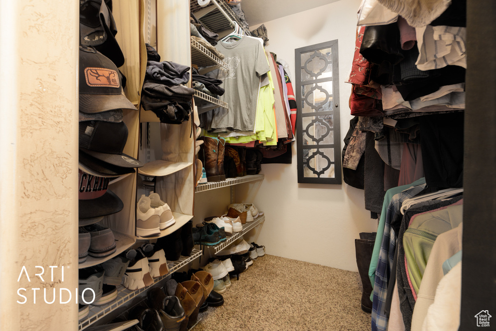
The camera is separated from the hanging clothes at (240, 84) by seventy-nine inches.
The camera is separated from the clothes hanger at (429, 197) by forty-three inches.
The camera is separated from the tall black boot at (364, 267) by sixty-eight inches.
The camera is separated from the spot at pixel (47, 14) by twenty-seven inches.
